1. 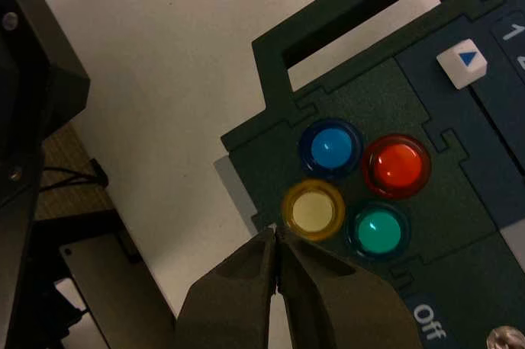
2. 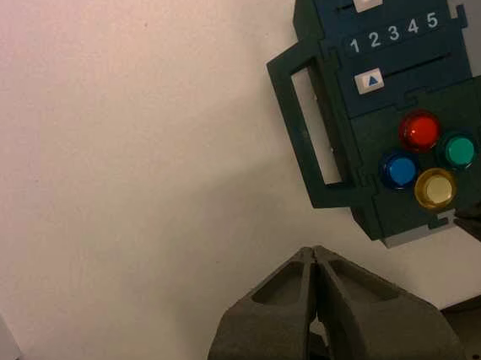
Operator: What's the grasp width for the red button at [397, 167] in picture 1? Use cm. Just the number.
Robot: 3.1
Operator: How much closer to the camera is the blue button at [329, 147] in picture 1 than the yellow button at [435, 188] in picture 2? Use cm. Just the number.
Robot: 12.1
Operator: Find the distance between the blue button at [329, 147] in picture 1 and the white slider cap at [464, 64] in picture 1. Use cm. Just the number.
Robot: 6.9
